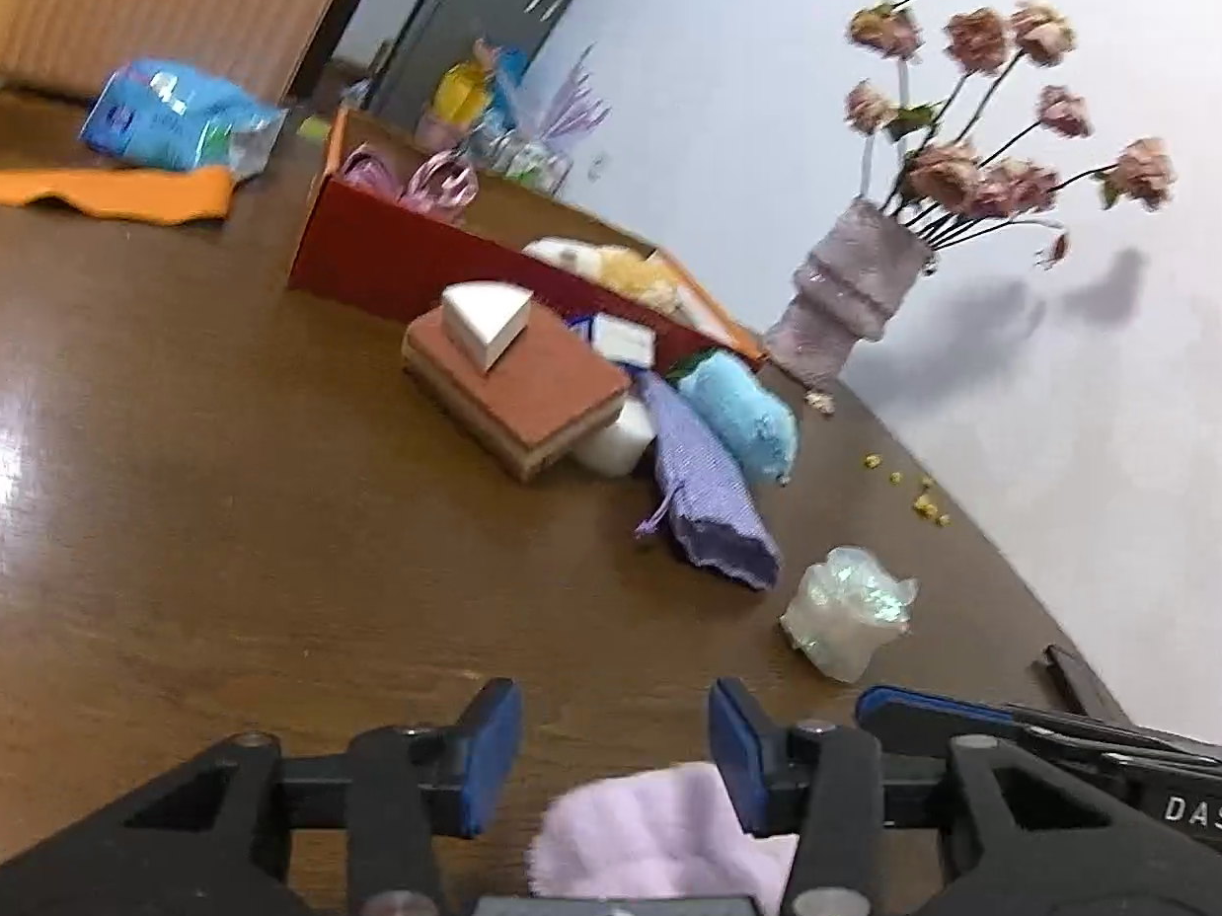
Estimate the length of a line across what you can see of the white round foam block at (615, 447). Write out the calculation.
Real span ≈ 4.5 cm
Edge pixels: (592, 470), (648, 415)
Apparent span = √((648 - 592)² + (470 - 415)²) = 78 px
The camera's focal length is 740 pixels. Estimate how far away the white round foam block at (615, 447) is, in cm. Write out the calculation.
Depth = focal length × real span / apparent span = 740 × 4.5 / 78 = 42.7 cm
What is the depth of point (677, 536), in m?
0.367
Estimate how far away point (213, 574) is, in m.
0.210
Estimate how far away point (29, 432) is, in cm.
19.7
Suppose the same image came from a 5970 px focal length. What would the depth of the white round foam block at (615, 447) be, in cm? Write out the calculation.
Depth = focal length × real span / apparent span = 5970 × 4.5 / 78 = 344.4 cm
